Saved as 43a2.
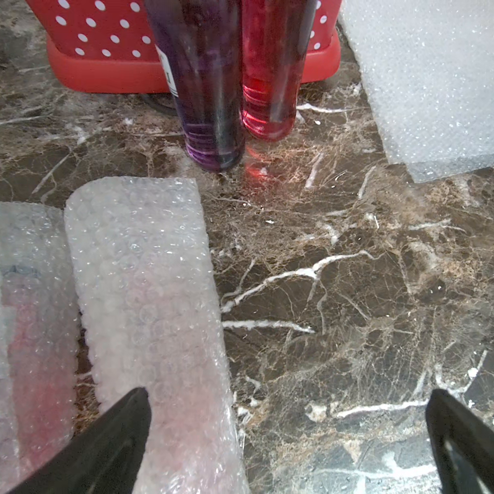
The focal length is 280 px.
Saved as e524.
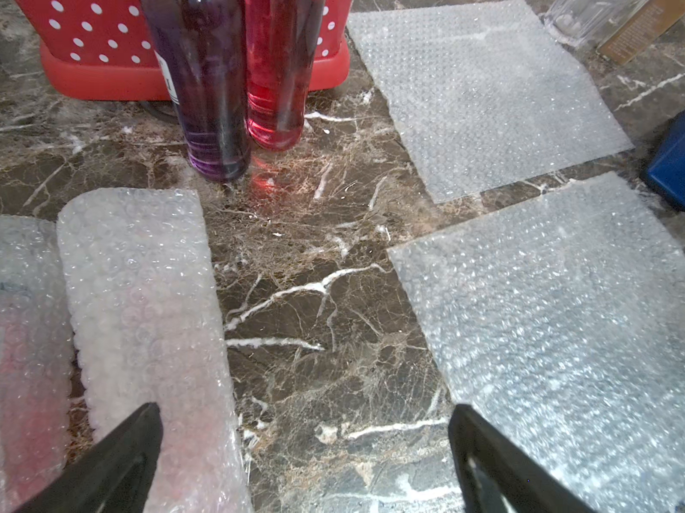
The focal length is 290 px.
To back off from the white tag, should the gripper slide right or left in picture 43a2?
Right
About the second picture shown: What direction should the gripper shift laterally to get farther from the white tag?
Right
